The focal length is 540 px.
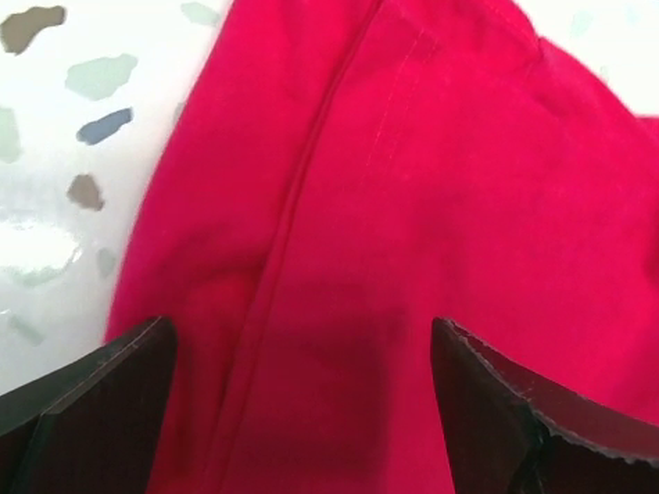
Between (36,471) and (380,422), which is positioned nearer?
(36,471)

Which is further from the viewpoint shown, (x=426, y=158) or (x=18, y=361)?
(x=426, y=158)

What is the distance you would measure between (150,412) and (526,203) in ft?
0.430

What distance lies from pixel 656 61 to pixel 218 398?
20.2 cm

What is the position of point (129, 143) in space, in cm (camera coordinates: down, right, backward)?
(-3.0, -5.8, -15.7)

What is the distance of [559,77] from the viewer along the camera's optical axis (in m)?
0.182

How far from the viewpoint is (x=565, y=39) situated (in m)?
0.195

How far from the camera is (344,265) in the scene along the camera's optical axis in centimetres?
16.4

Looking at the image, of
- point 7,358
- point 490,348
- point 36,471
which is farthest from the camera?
point 7,358

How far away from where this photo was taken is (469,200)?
17.4cm

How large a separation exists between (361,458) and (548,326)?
77mm

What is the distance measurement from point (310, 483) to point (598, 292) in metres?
0.116

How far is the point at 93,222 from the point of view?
0.506ft

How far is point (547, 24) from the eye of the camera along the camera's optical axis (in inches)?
7.59

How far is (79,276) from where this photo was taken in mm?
153

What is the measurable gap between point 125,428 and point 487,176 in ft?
0.421

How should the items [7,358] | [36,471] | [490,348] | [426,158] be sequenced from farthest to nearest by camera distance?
1. [426,158]
2. [7,358]
3. [490,348]
4. [36,471]

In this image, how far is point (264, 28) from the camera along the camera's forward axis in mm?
161

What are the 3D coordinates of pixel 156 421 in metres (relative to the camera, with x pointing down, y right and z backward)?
(0.042, -0.042, -0.132)

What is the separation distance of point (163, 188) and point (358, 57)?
7.1cm

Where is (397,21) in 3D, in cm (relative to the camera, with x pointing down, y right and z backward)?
(-7.1, 2.1, -16.8)

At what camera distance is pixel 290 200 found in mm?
161
